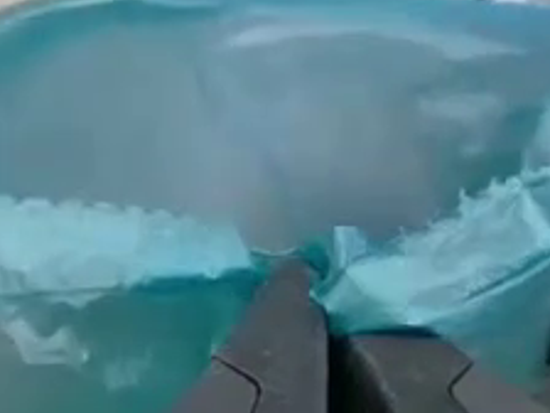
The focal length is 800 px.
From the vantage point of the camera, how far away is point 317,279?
3.93 inches

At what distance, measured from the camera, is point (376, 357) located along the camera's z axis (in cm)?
7.7

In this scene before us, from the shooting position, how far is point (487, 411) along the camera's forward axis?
0.219 ft

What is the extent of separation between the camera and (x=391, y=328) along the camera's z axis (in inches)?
3.31

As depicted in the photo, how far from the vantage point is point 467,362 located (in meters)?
0.076

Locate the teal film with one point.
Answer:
(251, 136)

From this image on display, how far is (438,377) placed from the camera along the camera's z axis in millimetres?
73
